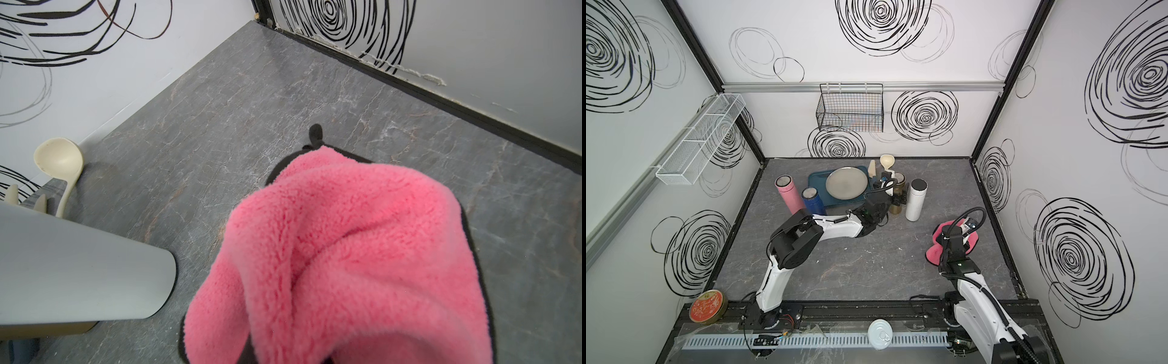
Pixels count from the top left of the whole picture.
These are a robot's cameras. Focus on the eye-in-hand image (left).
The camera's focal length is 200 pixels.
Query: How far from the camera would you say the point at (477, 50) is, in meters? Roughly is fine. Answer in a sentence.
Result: The point at (477, 50) is at a depth of 0.21 m.
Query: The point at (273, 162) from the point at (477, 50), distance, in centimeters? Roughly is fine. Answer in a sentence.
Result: The point at (273, 162) and the point at (477, 50) are 24 cm apart.
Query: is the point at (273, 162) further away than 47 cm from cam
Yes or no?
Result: No
